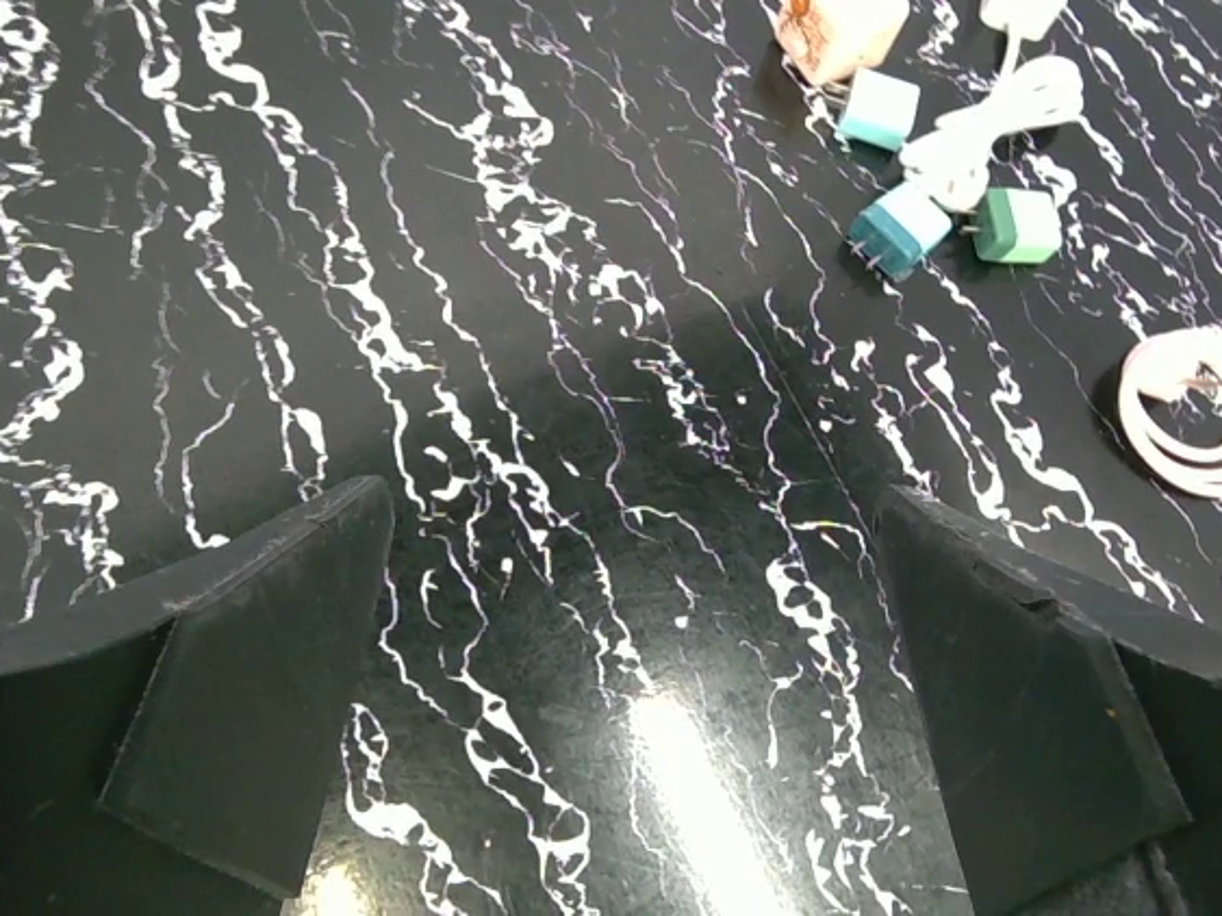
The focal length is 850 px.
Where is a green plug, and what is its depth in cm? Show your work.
Pixel: (1014, 222)
Endpoints: (1012, 187), (1012, 265)
Apparent size = 265 - 187 = 78 px
True size ≈ 4.8 cm
Distance = focal length × true size / apparent size = 850 × 4.8 / 78 = 52.3 cm
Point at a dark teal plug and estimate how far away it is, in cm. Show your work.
Pixel: (899, 233)
Endpoints: (869, 261), (928, 198)
Apparent size = √((928 - 869)² + (261 - 198)²) = 86 px
True size ≈ 5.1 cm
Distance = focal length × true size / apparent size = 850 × 5.1 / 86 = 50.4 cm
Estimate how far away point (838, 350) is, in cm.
49.0
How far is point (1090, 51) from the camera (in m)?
0.62
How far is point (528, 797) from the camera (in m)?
0.38
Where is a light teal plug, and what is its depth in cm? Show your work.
Pixel: (882, 107)
Endpoints: (869, 144), (892, 76)
Apparent size = √((892 - 869)² + (144 - 76)²) = 72 px
True size ≈ 4.6 cm
Distance = focal length × true size / apparent size = 850 × 4.6 / 72 = 54.3 cm
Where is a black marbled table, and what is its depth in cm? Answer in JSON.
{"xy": [491, 309], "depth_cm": 46.8}
